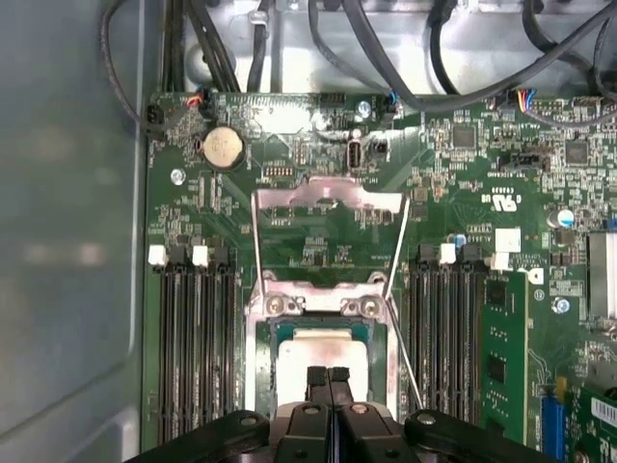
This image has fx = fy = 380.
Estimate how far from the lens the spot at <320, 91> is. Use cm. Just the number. 21
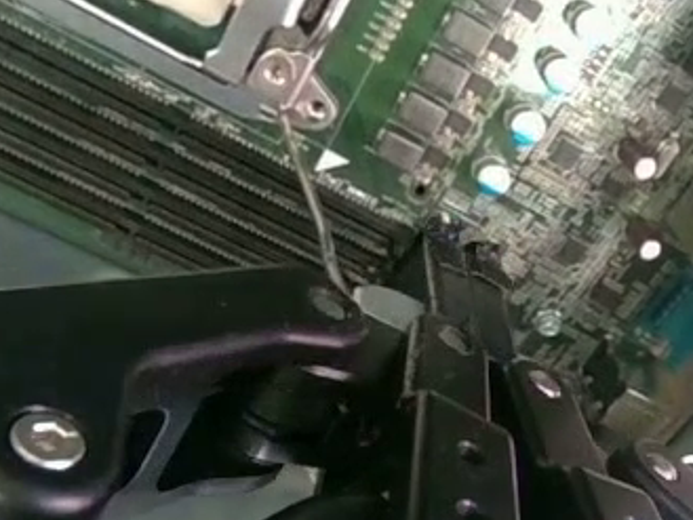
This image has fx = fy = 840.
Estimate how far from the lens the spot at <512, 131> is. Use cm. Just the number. 20
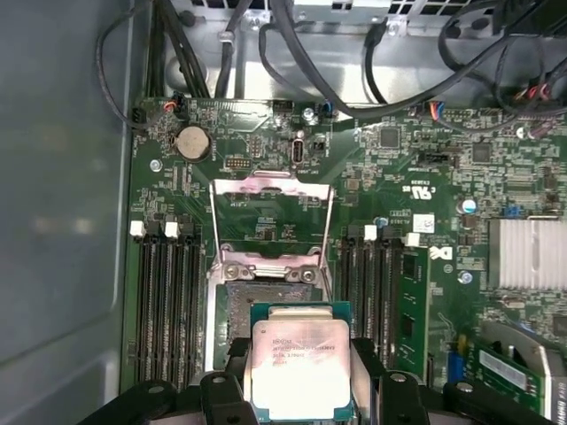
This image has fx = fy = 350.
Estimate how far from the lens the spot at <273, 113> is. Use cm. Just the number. 22
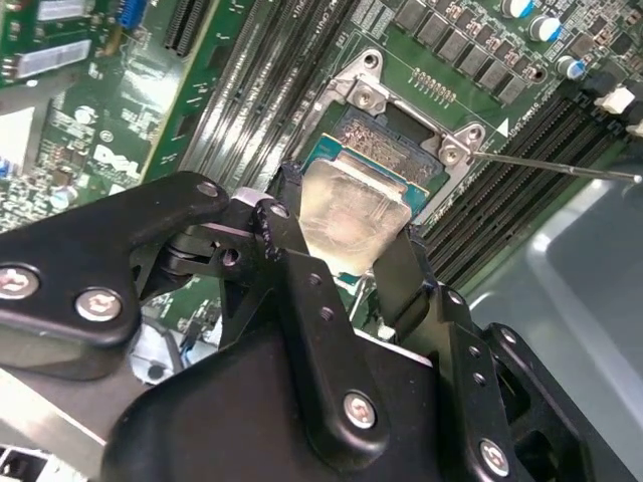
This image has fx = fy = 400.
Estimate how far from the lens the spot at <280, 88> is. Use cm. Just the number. 16
